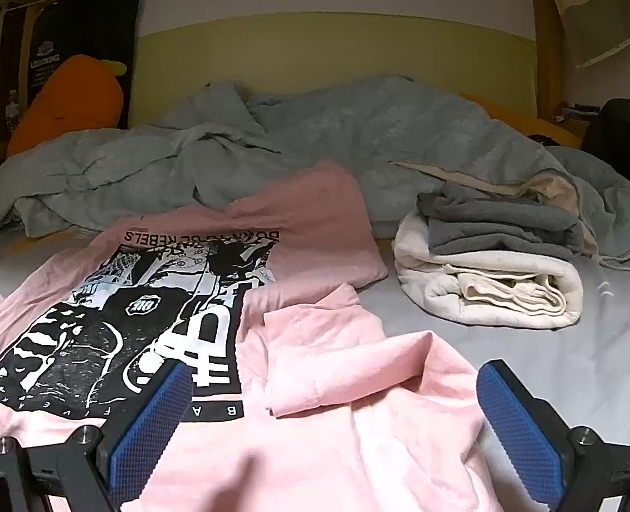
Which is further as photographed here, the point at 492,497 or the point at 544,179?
the point at 544,179

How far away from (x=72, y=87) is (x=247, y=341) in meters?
1.123

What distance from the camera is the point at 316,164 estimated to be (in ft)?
1.743

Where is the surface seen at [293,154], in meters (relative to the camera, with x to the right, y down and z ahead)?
(-0.044, -0.206, 0.675)

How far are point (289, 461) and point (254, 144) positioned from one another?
63.6 centimetres

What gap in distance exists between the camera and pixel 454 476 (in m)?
0.114

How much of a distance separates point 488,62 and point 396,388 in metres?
1.219

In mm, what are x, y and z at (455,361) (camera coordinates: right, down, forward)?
(70, 53, 155)

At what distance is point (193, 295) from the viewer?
32.3cm

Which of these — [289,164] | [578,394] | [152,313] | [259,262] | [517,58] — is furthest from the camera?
[517,58]

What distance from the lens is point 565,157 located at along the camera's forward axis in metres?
0.539

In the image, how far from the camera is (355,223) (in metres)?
0.460

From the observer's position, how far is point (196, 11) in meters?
0.894

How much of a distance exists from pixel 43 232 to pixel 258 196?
0.488 metres

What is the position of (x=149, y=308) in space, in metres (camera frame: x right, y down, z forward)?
(-0.157, 0.049, 0.294)

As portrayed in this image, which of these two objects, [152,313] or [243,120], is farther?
[243,120]

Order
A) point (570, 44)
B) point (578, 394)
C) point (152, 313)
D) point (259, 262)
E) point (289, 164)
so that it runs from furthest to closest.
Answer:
1. point (570, 44)
2. point (289, 164)
3. point (259, 262)
4. point (152, 313)
5. point (578, 394)

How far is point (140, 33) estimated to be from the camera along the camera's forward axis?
90.8 cm

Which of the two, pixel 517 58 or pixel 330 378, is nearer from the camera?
pixel 330 378

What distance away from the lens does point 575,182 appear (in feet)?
1.252

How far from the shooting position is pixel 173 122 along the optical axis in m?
0.880

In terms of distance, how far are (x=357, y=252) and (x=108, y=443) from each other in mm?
342

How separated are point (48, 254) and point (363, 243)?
514 millimetres
